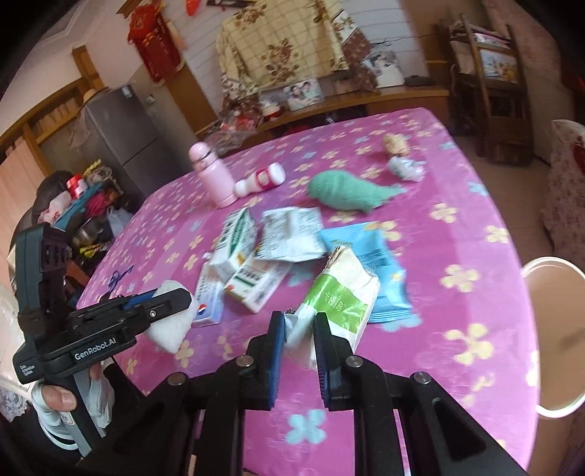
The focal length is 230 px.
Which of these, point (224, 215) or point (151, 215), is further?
point (151, 215)

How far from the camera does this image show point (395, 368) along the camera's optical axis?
16.5cm

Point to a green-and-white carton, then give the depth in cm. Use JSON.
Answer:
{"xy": [338, 293], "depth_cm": 13.3}

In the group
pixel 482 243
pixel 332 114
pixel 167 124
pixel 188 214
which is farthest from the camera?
pixel 167 124

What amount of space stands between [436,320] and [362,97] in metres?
1.42

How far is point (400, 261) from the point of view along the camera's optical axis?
235mm

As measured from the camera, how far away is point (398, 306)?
0.19 metres

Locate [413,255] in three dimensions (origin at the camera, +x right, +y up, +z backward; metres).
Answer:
(0.134, 0.003, -0.233)

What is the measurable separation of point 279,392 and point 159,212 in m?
0.88

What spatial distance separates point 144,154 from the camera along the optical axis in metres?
1.48

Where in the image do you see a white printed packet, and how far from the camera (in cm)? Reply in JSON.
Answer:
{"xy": [289, 234], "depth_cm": 26.8}

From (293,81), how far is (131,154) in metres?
1.40

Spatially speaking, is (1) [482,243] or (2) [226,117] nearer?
(1) [482,243]

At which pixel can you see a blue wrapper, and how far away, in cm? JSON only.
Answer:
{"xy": [369, 256], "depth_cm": 23.0}

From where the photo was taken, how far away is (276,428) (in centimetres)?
16.4

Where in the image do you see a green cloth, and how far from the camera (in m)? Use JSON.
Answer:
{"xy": [344, 192], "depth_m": 0.305}

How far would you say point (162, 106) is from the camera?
5.152ft

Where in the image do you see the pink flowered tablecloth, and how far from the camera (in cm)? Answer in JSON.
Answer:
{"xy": [475, 227], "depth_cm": 21.5}

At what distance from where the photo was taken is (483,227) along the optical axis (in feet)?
0.69

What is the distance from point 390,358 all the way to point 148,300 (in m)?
0.21

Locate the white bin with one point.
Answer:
[556,315]

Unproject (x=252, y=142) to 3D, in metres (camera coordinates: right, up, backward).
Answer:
(-0.314, 0.825, -1.443)

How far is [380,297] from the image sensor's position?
0.19 meters
